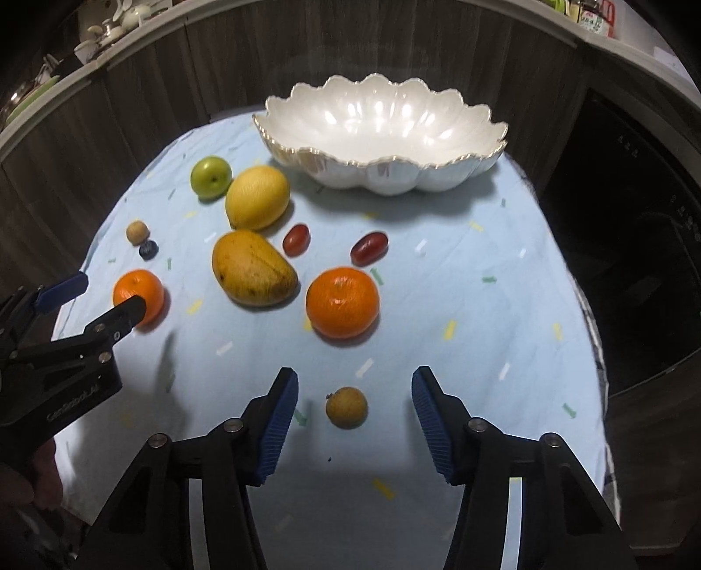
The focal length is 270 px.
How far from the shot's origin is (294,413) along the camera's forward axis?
15.2cm

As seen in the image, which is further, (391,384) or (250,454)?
(391,384)

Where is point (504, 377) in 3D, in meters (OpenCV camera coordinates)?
(0.101, 0.051, 0.158)

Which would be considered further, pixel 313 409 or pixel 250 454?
pixel 313 409

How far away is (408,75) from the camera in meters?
0.450

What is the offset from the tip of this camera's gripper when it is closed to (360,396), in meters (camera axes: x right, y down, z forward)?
(0.002, 0.016, 0.015)

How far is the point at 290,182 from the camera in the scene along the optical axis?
0.870ft

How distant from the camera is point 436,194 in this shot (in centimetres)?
25.0

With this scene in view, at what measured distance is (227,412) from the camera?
0.150 meters

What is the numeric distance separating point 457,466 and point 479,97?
2.388 feet

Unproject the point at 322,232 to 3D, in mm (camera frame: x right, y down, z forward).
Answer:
(-27, -60, 228)

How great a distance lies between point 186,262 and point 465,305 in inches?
9.43

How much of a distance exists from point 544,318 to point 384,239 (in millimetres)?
145

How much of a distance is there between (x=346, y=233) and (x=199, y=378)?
16.4cm

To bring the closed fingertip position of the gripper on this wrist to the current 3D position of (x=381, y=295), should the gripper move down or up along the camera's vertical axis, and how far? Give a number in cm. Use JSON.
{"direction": "up", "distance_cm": 4.2}

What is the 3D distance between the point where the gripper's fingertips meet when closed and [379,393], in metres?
0.038

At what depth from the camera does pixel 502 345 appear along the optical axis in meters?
0.170

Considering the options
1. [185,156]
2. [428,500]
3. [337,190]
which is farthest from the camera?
[185,156]

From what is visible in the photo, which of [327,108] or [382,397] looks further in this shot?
[327,108]

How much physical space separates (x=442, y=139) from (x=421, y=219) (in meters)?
0.167

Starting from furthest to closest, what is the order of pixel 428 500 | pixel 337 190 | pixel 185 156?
pixel 185 156, pixel 337 190, pixel 428 500

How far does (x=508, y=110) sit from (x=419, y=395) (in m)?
0.730

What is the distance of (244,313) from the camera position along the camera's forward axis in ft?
0.610

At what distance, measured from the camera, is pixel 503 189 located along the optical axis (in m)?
0.253

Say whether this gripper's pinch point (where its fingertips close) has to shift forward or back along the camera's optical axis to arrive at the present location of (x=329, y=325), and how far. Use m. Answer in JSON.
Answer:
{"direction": "forward", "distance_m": 0.029}

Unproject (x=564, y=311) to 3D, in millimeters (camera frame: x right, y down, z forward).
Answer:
(176, 7, 178)

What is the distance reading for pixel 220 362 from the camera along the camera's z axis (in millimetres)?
167
